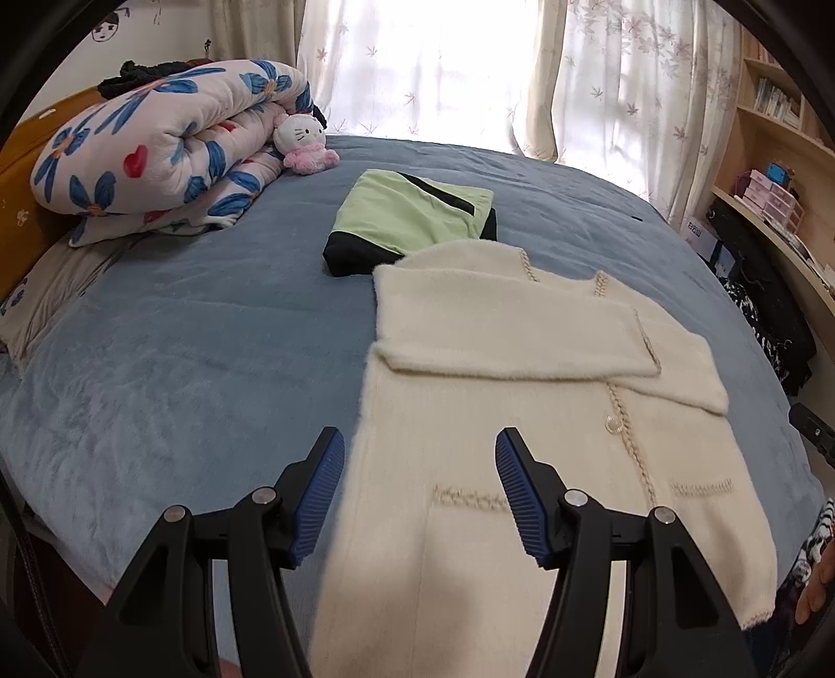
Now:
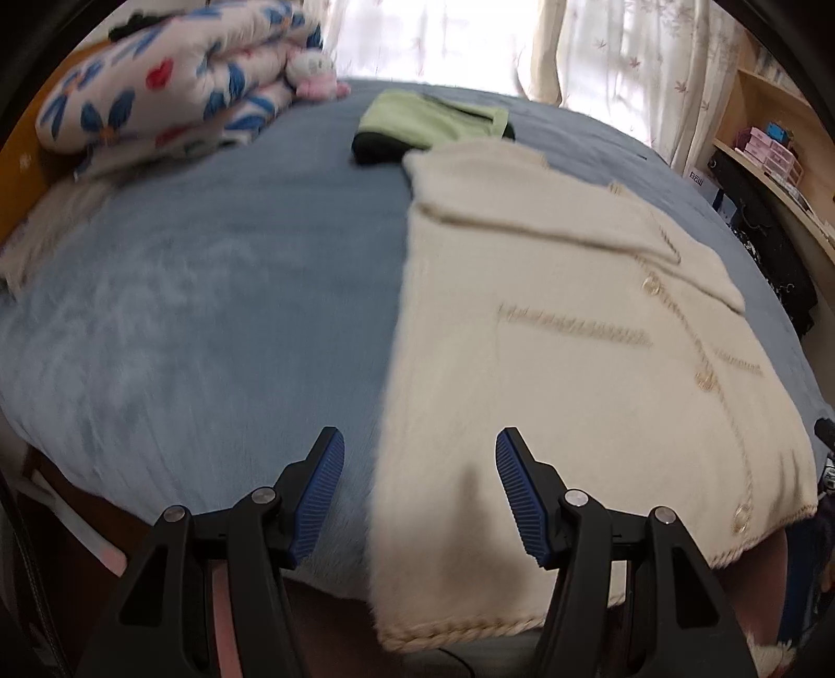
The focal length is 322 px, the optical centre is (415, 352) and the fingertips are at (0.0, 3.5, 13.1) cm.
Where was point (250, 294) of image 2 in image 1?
[219, 457]
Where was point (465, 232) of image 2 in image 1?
[421, 385]
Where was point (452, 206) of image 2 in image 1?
[410, 354]
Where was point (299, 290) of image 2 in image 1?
[260, 458]
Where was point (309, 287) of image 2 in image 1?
[268, 455]
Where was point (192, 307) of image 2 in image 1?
[173, 460]
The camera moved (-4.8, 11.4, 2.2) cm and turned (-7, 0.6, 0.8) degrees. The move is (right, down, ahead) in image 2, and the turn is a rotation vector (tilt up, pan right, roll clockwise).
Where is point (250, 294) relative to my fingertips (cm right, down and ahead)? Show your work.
Match in image 1: (219, 457)
Lens distortion: too large to triangulate
Depth ≈ 23.2 cm
Right of the camera ≈ -13.3 cm
Down from the camera ≈ -4.7 cm
Offset = (right, down, depth) - fingertips = (-13.3, -4.7, 23.2) - (0.0, 3.5, 13.1) = (-13.3, -8.2, 10.1) cm
Between the fingers? no
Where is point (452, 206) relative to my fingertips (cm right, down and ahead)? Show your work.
Match in image 1: (410, 354)
Lens distortion: too large to triangulate
Depth ≈ 31.5 cm
Right of the camera ≈ 4.0 cm
Down from the camera ≈ -15.6 cm
Offset = (right, down, depth) - fingertips = (4.0, -15.6, 31.5) - (0.0, 3.5, 13.1) = (4.0, -19.1, 18.4) cm
Between the fingers? no
